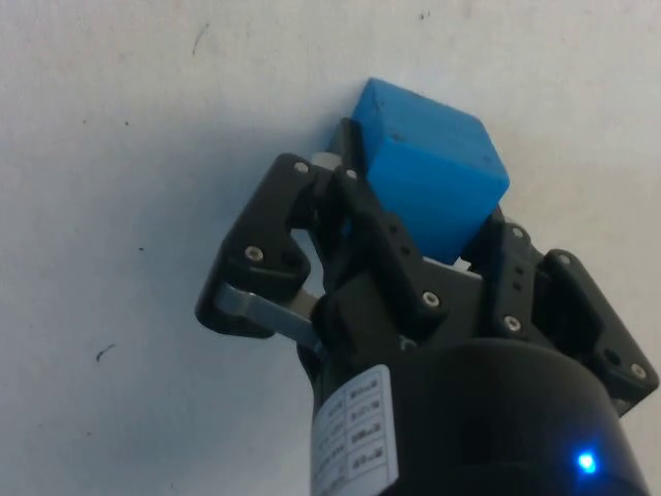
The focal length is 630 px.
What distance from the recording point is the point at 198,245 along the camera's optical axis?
0.943 ft

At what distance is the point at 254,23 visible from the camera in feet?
0.754

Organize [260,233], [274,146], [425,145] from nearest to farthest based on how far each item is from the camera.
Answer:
[260,233], [425,145], [274,146]

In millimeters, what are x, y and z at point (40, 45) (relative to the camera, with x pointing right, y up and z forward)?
(-103, 72, 227)

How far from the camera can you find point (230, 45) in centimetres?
23.4

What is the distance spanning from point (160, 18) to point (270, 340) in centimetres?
16.8

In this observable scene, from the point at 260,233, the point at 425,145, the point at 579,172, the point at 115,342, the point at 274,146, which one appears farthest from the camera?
the point at 115,342

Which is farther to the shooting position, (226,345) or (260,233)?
(226,345)

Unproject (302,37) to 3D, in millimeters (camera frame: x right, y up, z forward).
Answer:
(-10, 77, 235)

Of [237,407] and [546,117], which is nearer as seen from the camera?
[546,117]

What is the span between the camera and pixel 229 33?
0.231 metres

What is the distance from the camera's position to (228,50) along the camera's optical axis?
0.235 meters

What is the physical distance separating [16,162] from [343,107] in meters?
0.132

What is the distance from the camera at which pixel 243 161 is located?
26.3cm

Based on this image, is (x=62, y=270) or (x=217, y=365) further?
(x=217, y=365)

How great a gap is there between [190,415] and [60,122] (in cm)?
18.6

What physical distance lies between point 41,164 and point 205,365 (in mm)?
135

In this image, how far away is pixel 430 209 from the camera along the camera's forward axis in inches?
9.01

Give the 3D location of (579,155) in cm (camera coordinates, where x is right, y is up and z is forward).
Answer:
(10.9, 4.1, 27.9)

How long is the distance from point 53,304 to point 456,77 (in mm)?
210

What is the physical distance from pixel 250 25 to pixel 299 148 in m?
0.053

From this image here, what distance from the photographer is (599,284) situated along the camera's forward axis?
329mm

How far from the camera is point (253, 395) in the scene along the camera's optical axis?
355 millimetres
